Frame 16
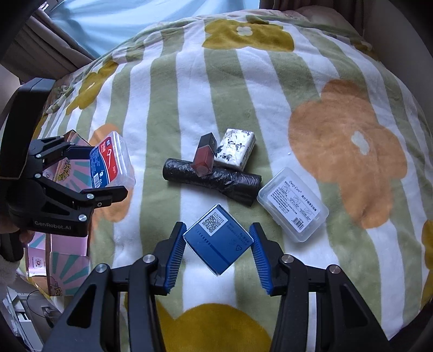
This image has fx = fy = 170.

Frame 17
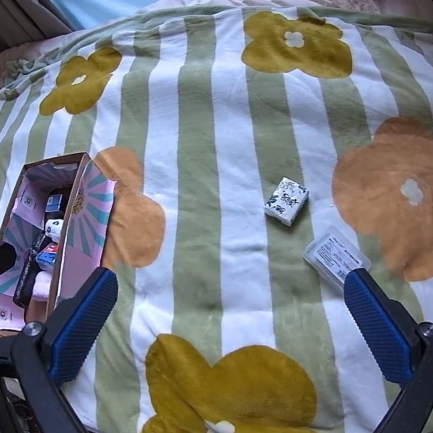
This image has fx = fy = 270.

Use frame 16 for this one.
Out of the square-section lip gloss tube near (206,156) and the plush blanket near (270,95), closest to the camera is the square-section lip gloss tube.
